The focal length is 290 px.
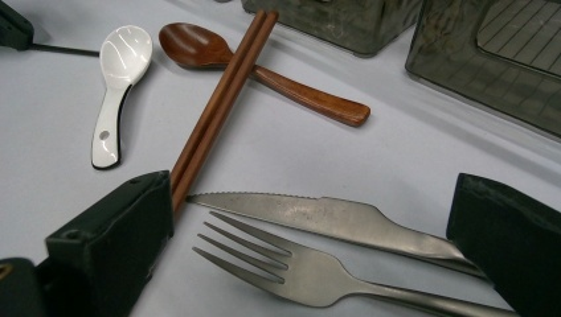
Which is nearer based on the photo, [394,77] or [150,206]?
[150,206]

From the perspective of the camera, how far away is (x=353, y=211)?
136 mm

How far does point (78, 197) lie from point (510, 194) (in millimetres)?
192

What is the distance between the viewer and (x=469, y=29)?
148 millimetres

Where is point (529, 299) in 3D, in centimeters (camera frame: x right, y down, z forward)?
(5.5, 3.1, 6.3)

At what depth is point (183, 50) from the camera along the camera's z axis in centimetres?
22.0

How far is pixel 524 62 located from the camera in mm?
141

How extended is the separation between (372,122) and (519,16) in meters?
0.162

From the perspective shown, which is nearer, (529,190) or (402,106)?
(529,190)

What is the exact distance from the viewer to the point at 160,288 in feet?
0.407

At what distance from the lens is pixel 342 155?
158mm

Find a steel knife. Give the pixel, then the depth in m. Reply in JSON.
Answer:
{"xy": [318, 215], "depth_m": 0.136}

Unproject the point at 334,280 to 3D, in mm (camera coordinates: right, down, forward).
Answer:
(22, 50, 117)

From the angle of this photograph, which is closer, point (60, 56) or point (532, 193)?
point (532, 193)

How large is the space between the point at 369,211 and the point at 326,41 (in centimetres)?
15.3

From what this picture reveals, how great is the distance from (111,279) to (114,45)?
22.7cm

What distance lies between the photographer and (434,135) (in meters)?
0.161

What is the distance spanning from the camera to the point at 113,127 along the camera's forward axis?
177mm
